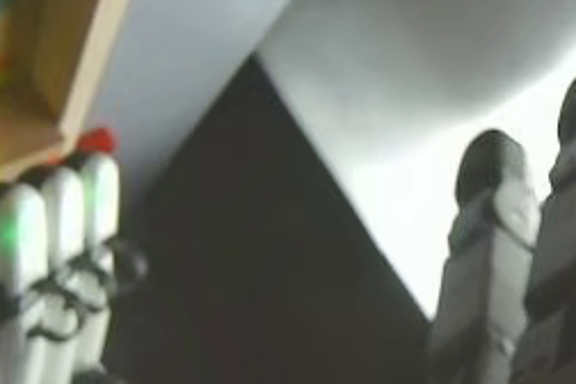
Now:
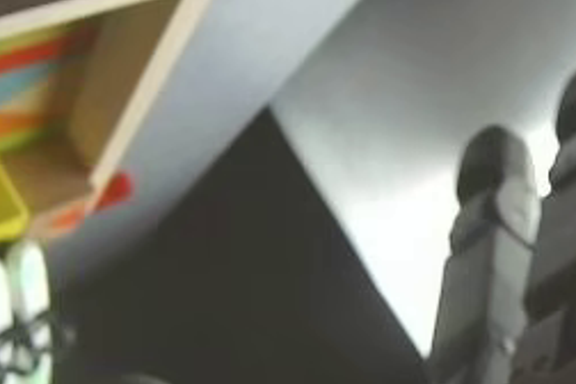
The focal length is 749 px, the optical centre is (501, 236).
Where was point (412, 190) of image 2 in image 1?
[415, 151]
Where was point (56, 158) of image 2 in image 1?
[22, 107]
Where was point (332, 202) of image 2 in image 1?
[331, 163]
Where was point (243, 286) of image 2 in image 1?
[242, 247]
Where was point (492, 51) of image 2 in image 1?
out of view
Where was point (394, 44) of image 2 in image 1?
out of view
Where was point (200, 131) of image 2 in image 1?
[183, 82]
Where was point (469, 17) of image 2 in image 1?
out of view
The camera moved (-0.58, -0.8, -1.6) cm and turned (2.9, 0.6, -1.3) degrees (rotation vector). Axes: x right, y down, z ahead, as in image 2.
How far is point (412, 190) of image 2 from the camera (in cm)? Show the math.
In image 1: (415, 151)
Lens distortion: small
Corrected for the turn = (415, 151) rotated by (-2.9, -0.6, 1.3) degrees = (409, 187)
Parallax in x = 409 - 412 = -3 px, too small to triangulate
Estimated depth ≈ 67.1 cm
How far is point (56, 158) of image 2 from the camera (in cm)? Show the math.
In image 1: (22, 107)
Lens distortion: small
Corrected for the turn = (22, 107) rotated by (-2.9, -0.6, 1.3) degrees = (17, 134)
Parallax in x = 17 - 56 = -39 px
Pixels from centre = 17 - 501 = -484 px
Depth = (focal length · move right - pixels from centre · move ahead) / parallax = (749 · (-0.58) - (-484) · (-1.6)) / (-39) = (-434.42 - 774.4) / (-39) = -1208.82 / (-39) = 31.0 cm
